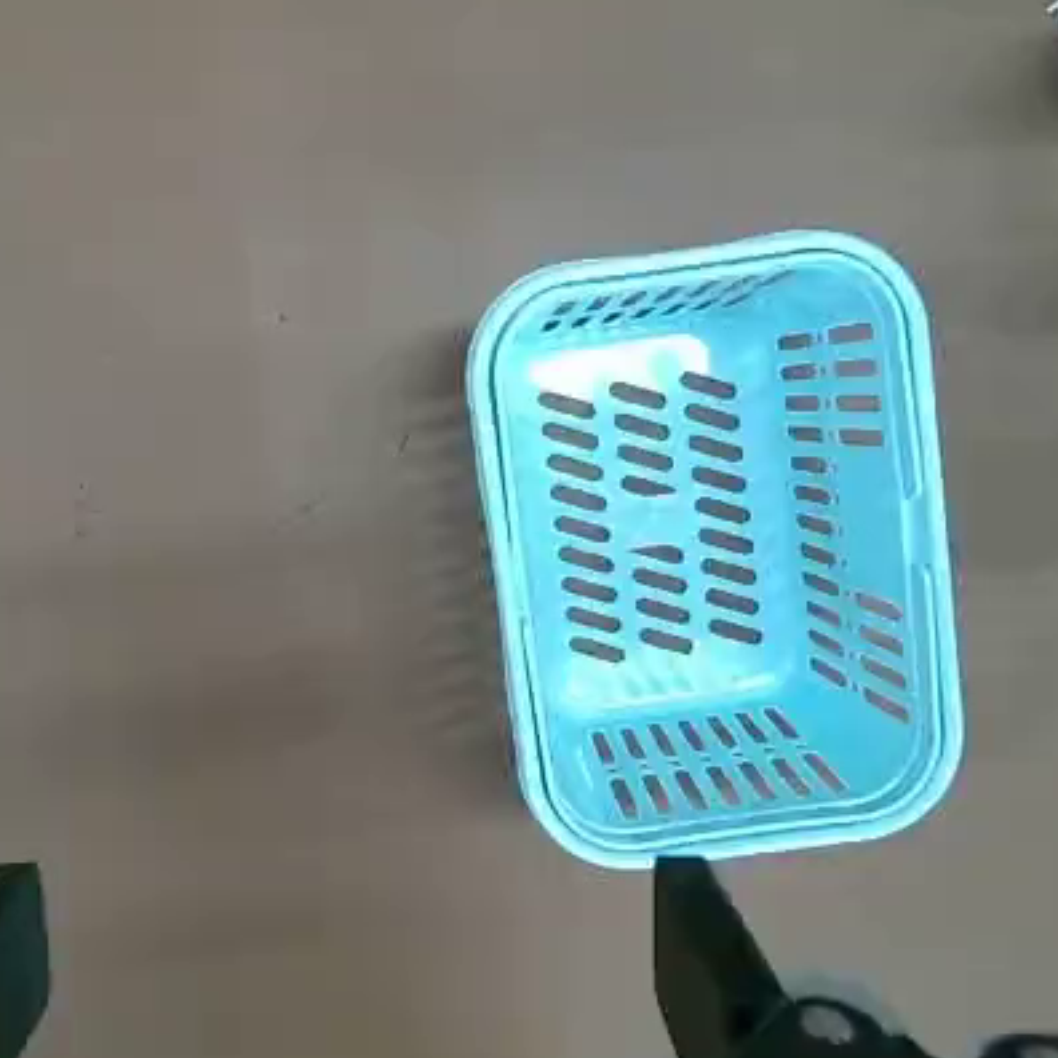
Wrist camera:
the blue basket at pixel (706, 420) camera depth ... 59 centimeters
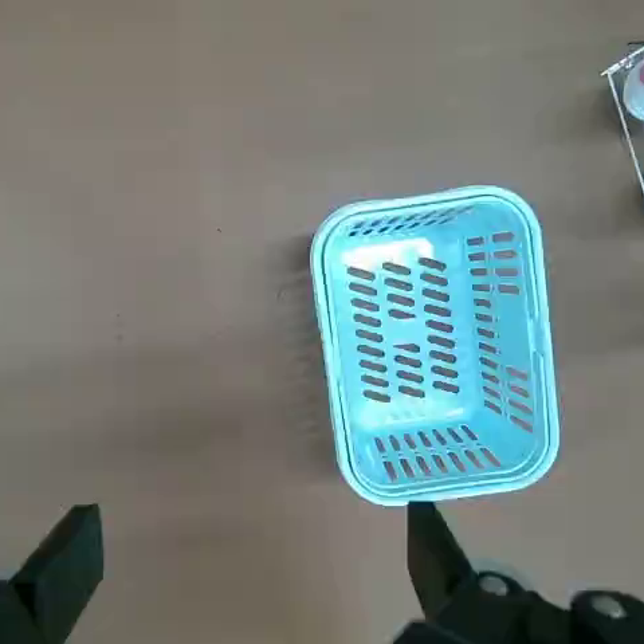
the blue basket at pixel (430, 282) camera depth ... 59 centimeters
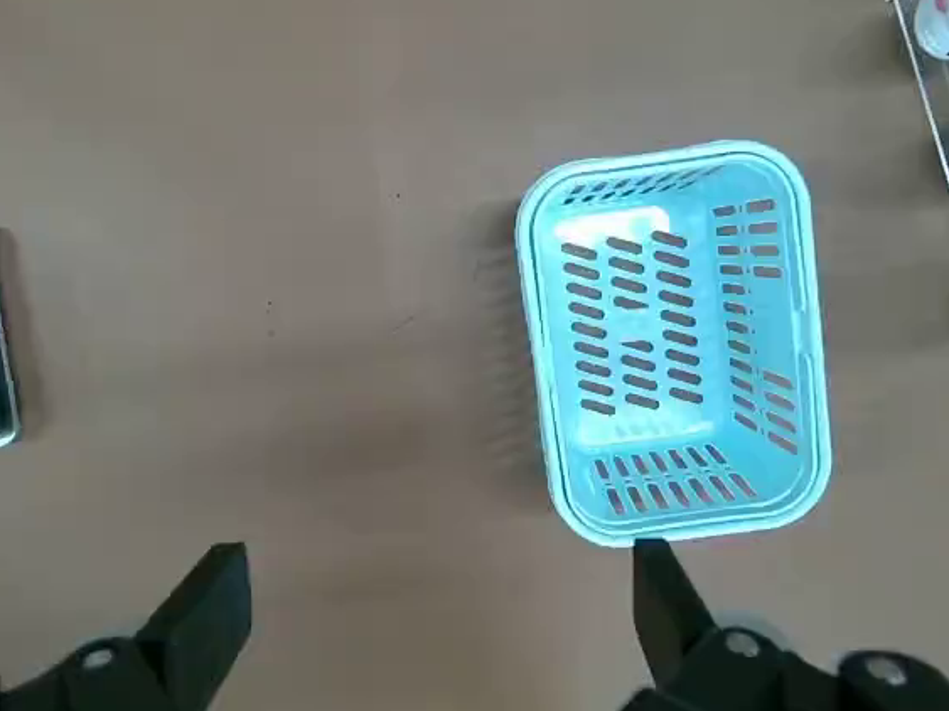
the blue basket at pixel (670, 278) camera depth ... 58 centimeters
